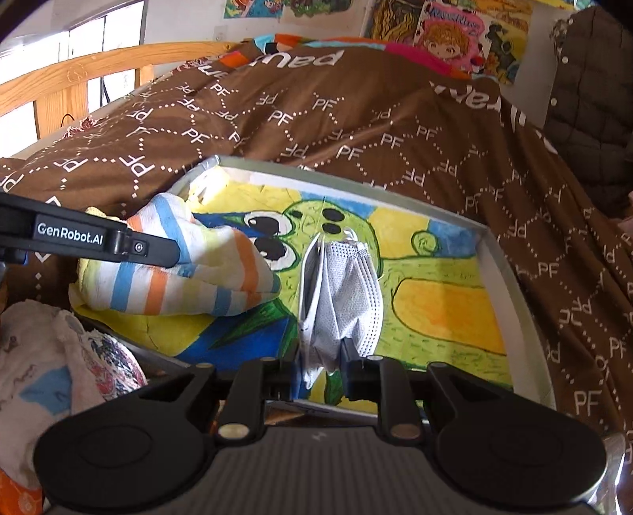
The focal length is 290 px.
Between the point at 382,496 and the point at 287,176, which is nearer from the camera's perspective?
the point at 382,496

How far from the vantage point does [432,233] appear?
0.329m

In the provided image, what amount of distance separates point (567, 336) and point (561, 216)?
0.210 m

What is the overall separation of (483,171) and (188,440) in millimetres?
483

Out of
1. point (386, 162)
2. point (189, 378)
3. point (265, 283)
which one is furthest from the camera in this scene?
point (386, 162)

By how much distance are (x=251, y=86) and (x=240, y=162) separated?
0.252 metres

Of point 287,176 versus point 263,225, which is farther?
point 287,176

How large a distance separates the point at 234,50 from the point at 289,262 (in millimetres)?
792

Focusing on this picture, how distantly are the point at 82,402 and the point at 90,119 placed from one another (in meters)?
0.527

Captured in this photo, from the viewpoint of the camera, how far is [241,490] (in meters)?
0.039

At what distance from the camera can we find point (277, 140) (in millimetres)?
386

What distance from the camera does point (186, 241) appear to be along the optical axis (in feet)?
0.561

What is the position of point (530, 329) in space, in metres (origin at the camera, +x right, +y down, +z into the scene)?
(0.190, 0.049, 0.213)

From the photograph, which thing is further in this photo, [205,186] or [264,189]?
[264,189]

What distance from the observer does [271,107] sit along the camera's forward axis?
1.346 ft

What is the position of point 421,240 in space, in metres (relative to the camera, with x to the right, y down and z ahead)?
(0.114, -0.039, 0.321)

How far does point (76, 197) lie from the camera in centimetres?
18.8

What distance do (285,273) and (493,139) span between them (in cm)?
43.1

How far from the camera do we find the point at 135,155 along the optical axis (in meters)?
0.252

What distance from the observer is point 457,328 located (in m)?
0.241

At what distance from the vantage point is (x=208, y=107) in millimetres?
385

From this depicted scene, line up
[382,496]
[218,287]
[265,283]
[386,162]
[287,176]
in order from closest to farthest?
[382,496] < [218,287] < [265,283] < [287,176] < [386,162]

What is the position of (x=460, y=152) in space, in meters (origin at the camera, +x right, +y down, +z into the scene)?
(0.225, -0.198, 0.407)
